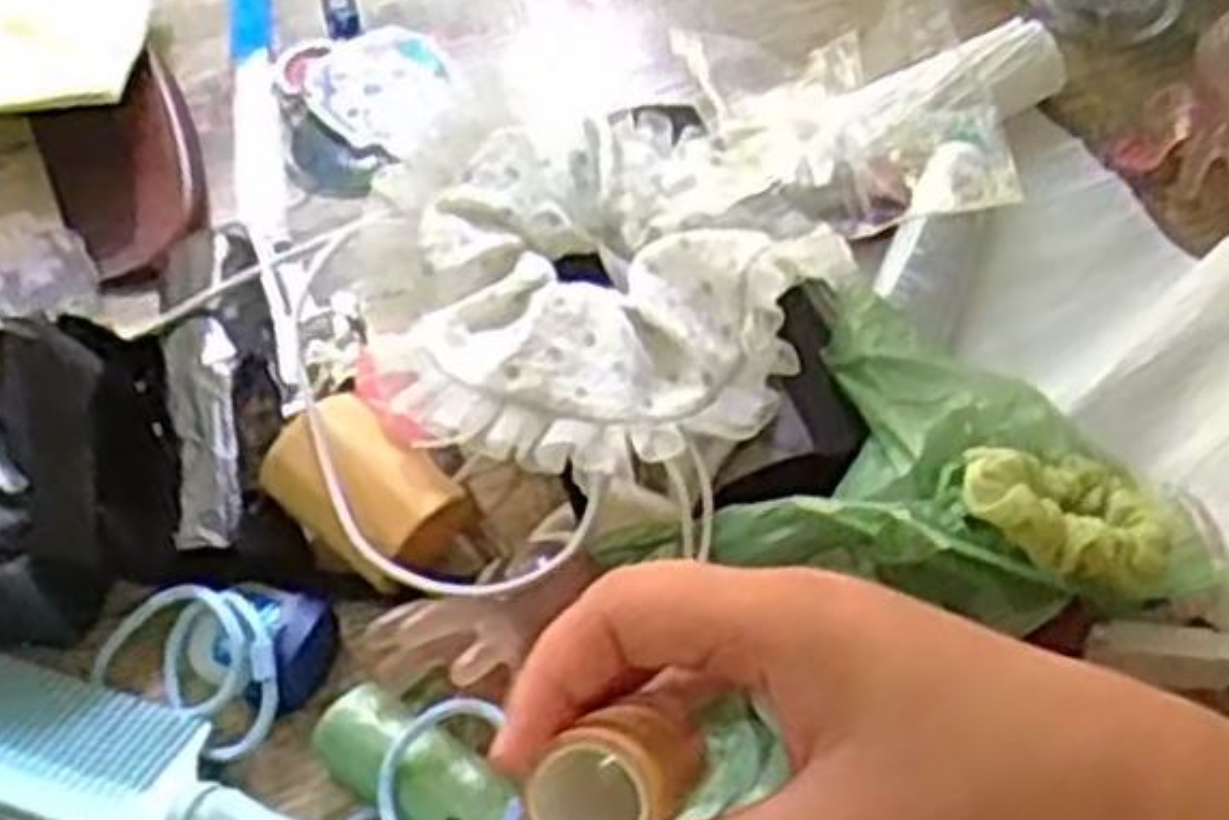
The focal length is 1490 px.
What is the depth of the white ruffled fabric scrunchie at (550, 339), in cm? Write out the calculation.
Endpoints: (358, 258), (854, 258)
Actual size ≈ 15.8 cm
Apparent size = 854 - 358 = 496 px
Distance from the camera = focal length × actual size / apparent size = 1490 × 15.8 / 496 = 47.5 cm
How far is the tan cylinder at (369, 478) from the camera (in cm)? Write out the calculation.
Endpoints: (277, 434), (448, 571)
Actual size ≈ 6.6 cm
Apparent size = √((448 - 277)² + (571 - 434)²) = 219 px
Distance from the camera = focal length × actual size / apparent size = 1490 × 6.6 / 219 = 44.9 cm
